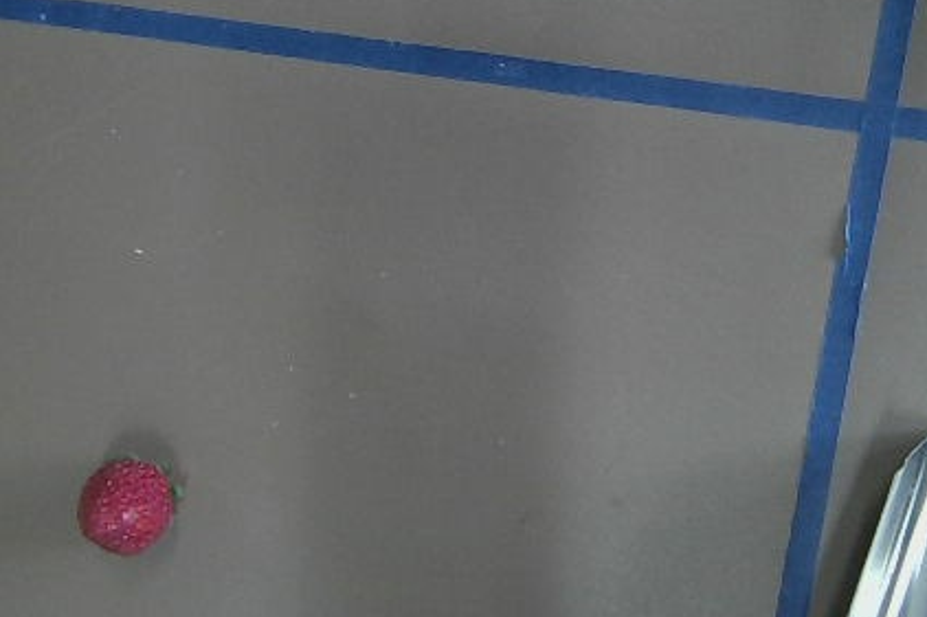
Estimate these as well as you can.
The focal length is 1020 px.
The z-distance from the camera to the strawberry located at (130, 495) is 34.1 cm.
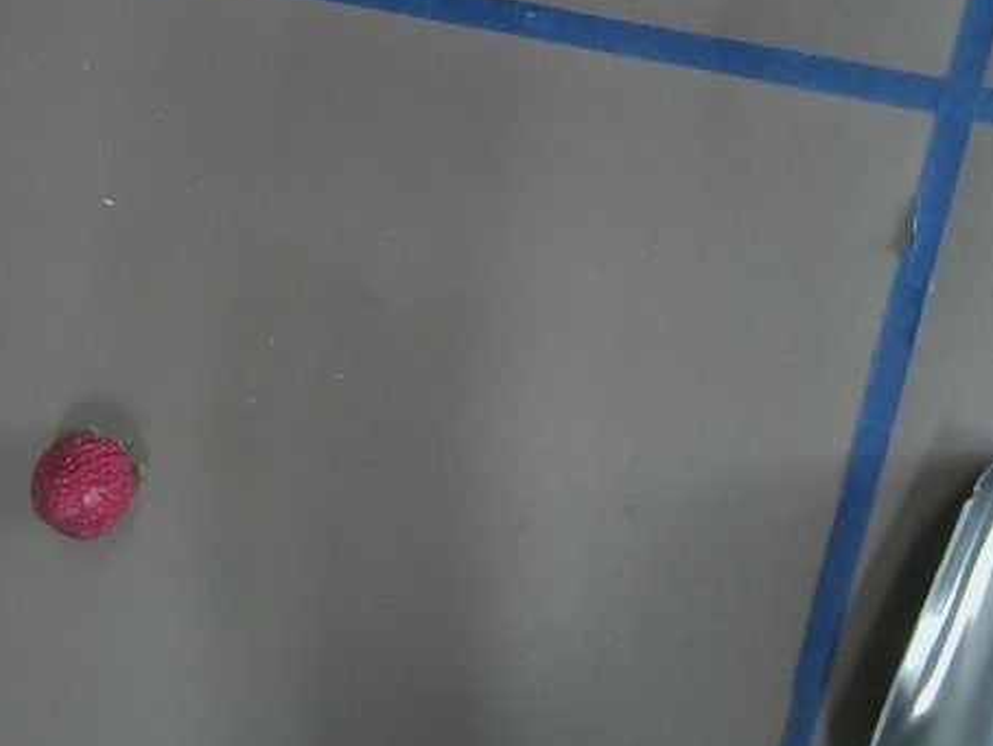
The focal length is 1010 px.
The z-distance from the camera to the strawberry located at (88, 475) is 30.6 cm.
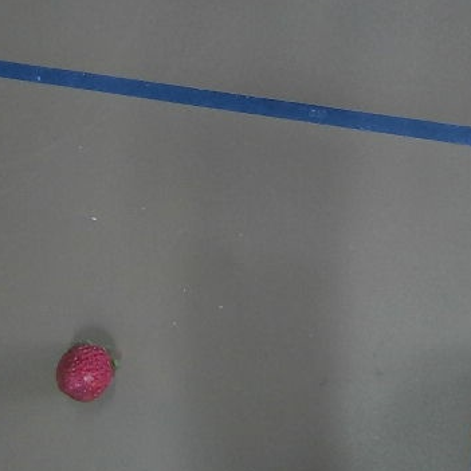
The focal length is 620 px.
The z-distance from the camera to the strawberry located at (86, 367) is 34.7 cm.
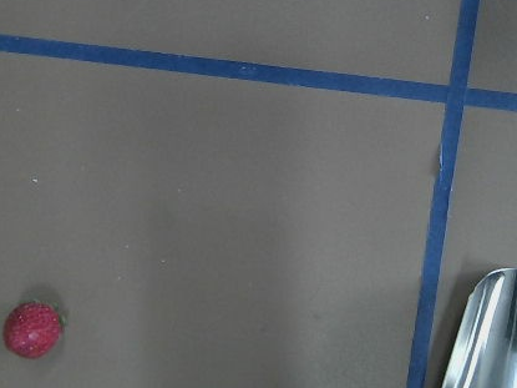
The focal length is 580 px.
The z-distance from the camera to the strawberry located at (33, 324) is 33.2 cm.
